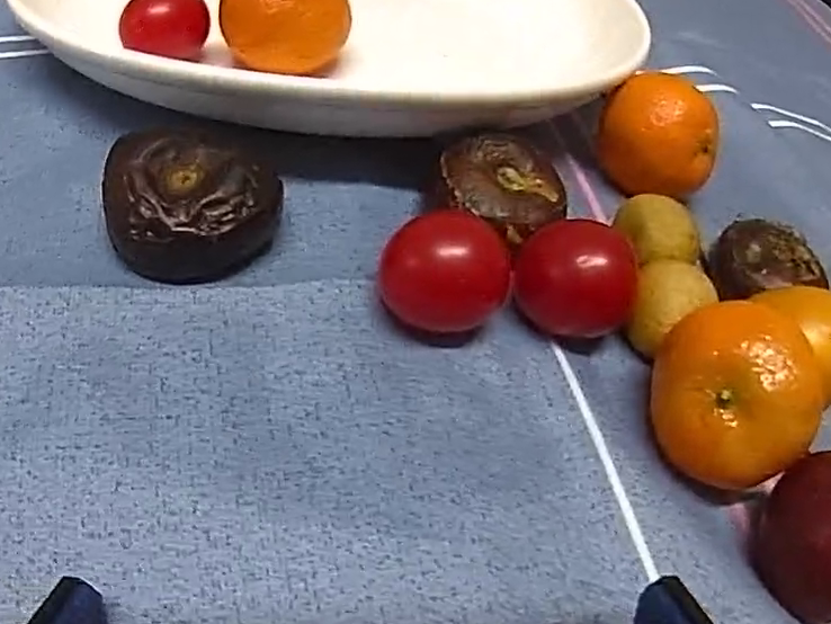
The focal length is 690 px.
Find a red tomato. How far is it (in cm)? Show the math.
Position in the image: (444, 265)
Endpoints: (378, 270), (509, 270)
Apparent size = 509 - 378 = 131 px
Physical size ≈ 3.0 cm
Distance from the camera = focal length × physical size / apparent size = 690 × 3.0 / 131 = 15.8 cm
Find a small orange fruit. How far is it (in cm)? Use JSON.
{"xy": [280, 16], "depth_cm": 19.1}
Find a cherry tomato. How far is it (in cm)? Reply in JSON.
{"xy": [162, 20], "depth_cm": 18.6}
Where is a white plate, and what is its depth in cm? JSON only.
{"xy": [493, 26], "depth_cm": 26.5}
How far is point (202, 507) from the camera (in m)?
0.131
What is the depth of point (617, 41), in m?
0.231
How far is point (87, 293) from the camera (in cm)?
15.3
